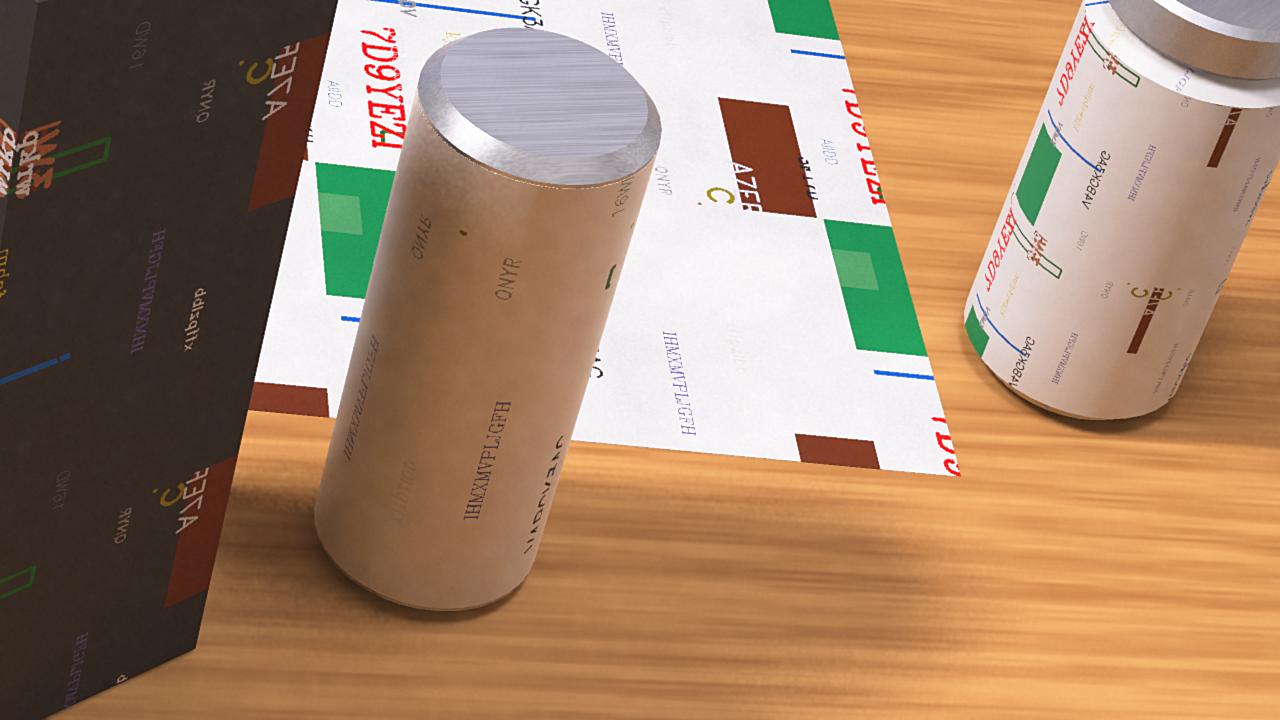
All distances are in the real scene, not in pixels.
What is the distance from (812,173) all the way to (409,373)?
0.240 m

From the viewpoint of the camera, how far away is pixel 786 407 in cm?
88.6

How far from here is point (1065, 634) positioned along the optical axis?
0.845 meters

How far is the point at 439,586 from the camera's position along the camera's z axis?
789 mm

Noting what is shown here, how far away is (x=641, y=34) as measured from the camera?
39.29 inches

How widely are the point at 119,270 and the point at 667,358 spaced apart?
24.9 cm

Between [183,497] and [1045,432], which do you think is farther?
[1045,432]

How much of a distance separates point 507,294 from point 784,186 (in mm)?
237

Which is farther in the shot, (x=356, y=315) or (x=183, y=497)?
(x=356, y=315)

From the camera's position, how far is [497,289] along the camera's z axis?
73.3 cm

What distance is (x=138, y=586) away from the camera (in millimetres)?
739

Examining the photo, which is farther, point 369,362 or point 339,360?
point 339,360

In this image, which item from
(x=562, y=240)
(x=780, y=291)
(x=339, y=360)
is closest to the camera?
(x=562, y=240)

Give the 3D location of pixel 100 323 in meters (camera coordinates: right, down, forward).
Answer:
(-0.105, -0.007, 0.671)

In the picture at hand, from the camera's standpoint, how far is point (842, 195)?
0.962 meters

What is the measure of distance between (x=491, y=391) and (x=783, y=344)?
6.66 inches

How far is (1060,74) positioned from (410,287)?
20.8cm

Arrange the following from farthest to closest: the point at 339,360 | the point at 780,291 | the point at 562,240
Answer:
the point at 780,291
the point at 339,360
the point at 562,240

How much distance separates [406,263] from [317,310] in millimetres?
133

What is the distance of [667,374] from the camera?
884 millimetres

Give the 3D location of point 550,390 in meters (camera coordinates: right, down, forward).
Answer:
(-0.020, 0.007, 0.758)

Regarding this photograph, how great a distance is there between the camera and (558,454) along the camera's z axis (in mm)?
780

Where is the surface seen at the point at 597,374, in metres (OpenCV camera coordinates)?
(-0.011, 0.004, 0.878)
